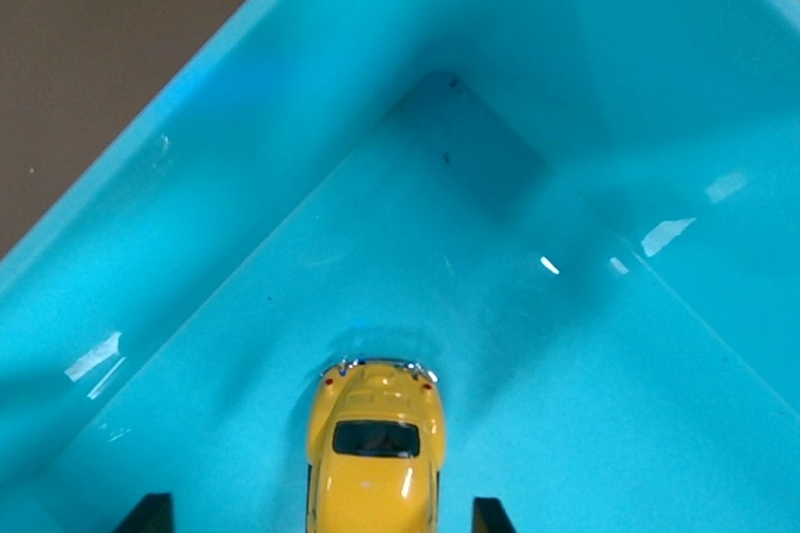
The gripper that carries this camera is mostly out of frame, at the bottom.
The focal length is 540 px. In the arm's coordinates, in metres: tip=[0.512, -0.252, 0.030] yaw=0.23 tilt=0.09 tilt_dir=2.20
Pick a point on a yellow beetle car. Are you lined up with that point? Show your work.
Yellow beetle car: at (371, 516)
Going straight down, the gripper lands at: (328, 507)
Gap right in the picture ≈ 0.014 m
Gap up in the picture ≈ -0.002 m
Picture right, in the arm's axes = (cos(yaw), sin(yaw)) = (cos(0.23), sin(0.23)) = (0.974, 0.228)
Picture up, in the arm's axes = (-sin(yaw), cos(yaw)) = (-0.228, 0.974)
Move = gap right × picture right + gap up × picture up = 0.014 × (0.974, 0.228) + (-0.002) × (-0.228, 0.974) = (0.014, 0.001) m
New position = tip + move = (0.512, -0.252) + (0.014, 0.001) = (0.526, -0.251) m
Length of the move = √(0.014² + 0.001²) = 0.014 m
Lined up (within 0.02 m)? 0.014 < 0.02, so yes
